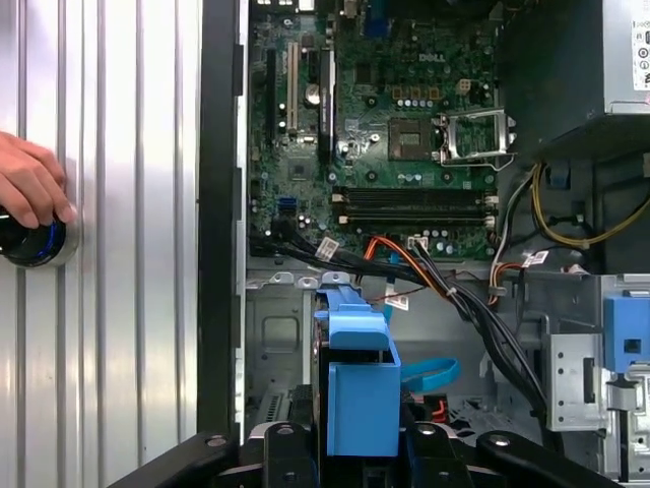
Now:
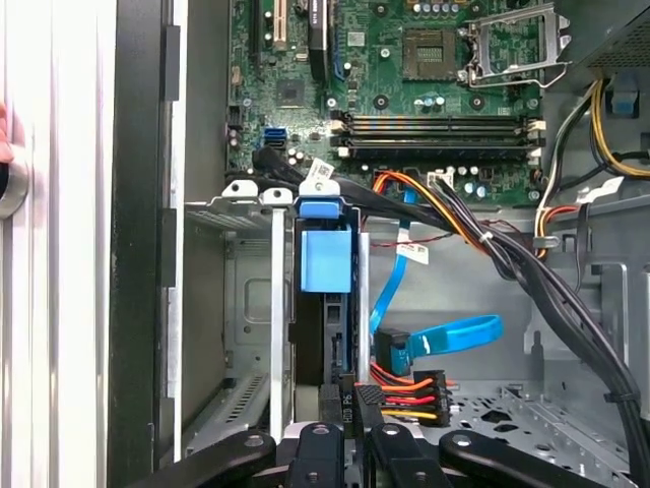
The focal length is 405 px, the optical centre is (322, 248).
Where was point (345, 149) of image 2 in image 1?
[344, 218]
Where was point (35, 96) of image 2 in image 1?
[84, 163]
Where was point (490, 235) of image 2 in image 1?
[454, 290]
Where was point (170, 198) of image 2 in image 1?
[236, 287]
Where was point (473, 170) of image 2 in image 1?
[444, 233]
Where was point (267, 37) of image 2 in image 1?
[281, 124]
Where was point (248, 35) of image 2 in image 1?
[265, 120]
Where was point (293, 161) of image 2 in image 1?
[302, 224]
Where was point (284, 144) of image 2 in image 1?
[295, 211]
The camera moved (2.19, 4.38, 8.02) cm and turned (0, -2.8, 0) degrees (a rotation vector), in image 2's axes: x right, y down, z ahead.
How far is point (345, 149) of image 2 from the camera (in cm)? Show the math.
In image 1: (344, 218)
Lens distortion: small
With the camera's turn undone = (344, 218) rotated by (0, 2.8, 0) degrees = (364, 218)
Disparity in y = 218 − 149 = 69 px
Pixels from centre = 218 − 248 = -30 px
Depth = (focal length × move down − pixels from centre × move ahead) ÷ disparity = (405 × 4.38 − (-30) × 8.02) ÷ 69 = (1773.9 − (-240.6)) ÷ 69 = 2014.5 ÷ 69 = 29.2 cm
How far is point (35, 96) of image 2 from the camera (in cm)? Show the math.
In image 1: (84, 163)
Lens distortion: small
With the camera's turn undone = (84, 163) rotated by (0, 2.8, 0) degrees = (110, 165)
Disparity in x = 110 − 35 = 75 px
Pixels from centre = 110 − 322 = -212 px
Depth = (focal length × move right − pixels from centre × move ahead) ÷ disparity = (405 × 2.19 − (-212) × 8.02) ÷ 75 = (886.95 − (-1700.24)) ÷ 75 = 2587.19 ÷ 75 = 34.5 cm
